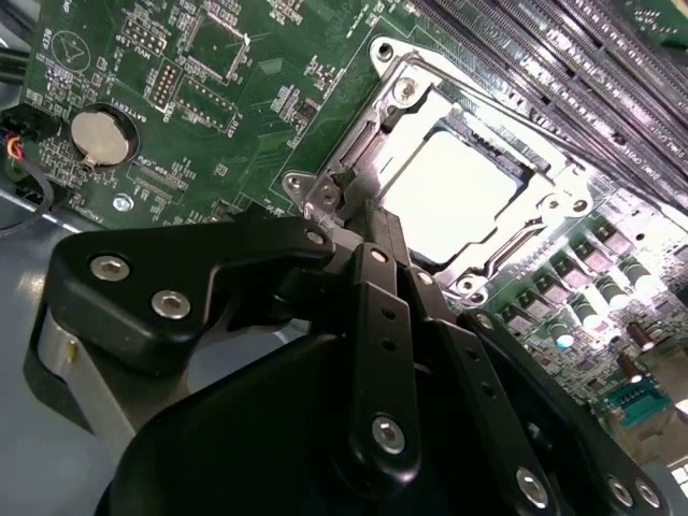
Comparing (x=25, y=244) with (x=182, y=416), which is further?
(x=25, y=244)

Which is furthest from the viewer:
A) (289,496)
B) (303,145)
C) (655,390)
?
(655,390)

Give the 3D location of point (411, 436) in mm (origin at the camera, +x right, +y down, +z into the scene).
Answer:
(11, 29, 67)

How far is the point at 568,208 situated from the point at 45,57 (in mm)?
194

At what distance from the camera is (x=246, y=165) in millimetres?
160

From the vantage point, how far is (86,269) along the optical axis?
72 millimetres

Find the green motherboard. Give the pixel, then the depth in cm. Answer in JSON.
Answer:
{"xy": [227, 97], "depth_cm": 14.7}

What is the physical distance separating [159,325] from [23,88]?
13.3 cm

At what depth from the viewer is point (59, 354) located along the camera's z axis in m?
0.075

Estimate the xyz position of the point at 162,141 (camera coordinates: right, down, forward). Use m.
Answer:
(-0.066, -0.042, 0.156)

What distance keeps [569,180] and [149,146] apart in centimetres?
15.7

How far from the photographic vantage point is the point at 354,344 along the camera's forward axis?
0.081m

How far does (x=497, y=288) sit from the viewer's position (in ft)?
0.617

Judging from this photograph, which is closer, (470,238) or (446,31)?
(446,31)

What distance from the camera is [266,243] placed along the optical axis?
103 millimetres

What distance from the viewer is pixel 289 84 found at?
5.66 inches

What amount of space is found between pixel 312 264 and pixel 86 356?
55mm

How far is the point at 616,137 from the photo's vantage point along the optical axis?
0.147 m
